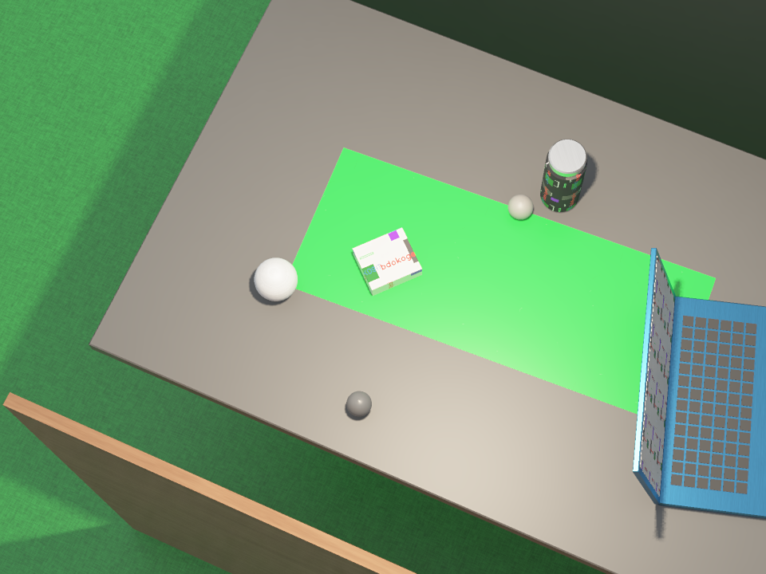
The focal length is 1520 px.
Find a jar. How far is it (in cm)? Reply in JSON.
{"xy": [563, 175], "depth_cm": 225.4}
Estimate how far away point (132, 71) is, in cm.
340.5
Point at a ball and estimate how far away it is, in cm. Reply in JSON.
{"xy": [275, 279], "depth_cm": 229.6}
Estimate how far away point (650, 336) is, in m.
2.12
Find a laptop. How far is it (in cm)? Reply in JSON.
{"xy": [701, 402], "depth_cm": 226.9}
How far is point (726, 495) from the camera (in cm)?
222.3
